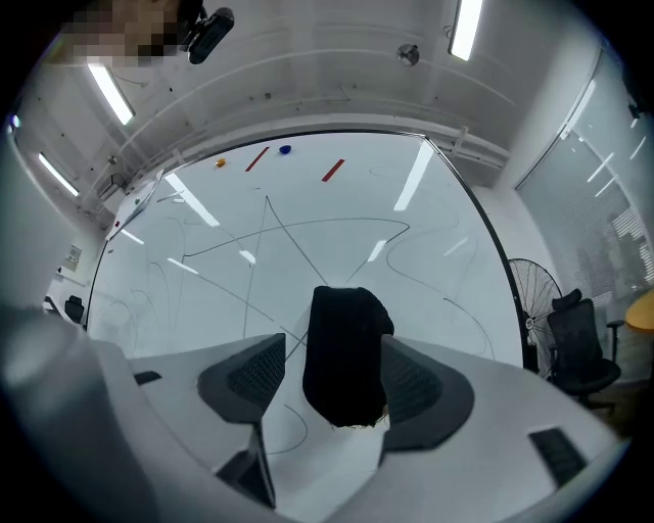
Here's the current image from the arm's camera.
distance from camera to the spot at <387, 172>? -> 27.0 cm
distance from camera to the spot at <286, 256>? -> 20.2 cm
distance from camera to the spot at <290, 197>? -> 24.7 cm
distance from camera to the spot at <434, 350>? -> 6.5 cm
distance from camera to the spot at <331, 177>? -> 26.5 cm
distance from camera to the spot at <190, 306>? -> 17.6 cm
